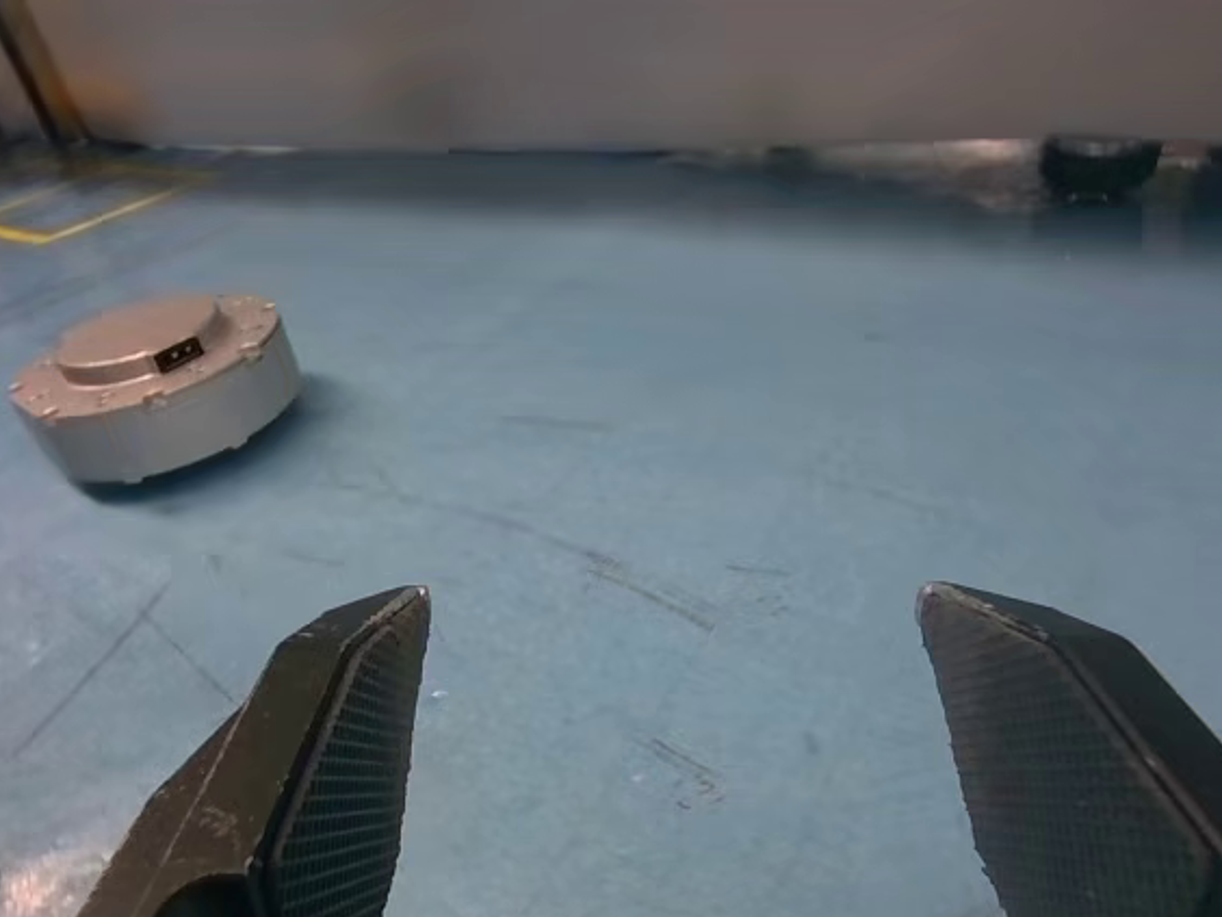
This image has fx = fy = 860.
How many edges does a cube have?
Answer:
Twelve edges
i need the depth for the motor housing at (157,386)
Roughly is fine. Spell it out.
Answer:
twenty-seven centimetres
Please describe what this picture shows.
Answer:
The picture shows two dark gripper fingers above a scuffed surface, with a round, pale metallic object resting to the left and a blurred background beyond.
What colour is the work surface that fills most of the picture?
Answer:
The work surface is light blue.
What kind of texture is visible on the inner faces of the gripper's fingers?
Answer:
The inner faces have a fine, grid-like ridged texture.
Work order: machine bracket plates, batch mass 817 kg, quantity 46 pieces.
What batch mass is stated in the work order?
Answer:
The stated batch mass is 817 kg.
